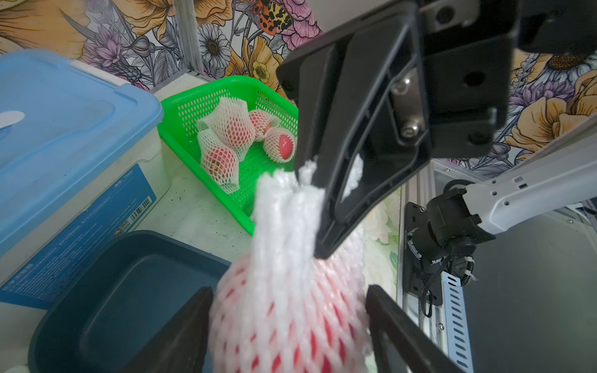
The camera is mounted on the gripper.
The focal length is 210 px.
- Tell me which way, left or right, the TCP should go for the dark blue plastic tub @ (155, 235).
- Left, no doubt.
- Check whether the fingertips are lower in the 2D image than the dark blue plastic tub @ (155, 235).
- Yes.
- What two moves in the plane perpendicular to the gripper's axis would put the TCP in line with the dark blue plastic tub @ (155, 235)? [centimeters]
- It's 19.7 centimeters left and 11.6 centimeters down.
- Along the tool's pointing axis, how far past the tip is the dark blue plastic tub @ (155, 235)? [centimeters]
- 17.5 centimeters along the approach axis.
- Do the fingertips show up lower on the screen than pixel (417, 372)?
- No.
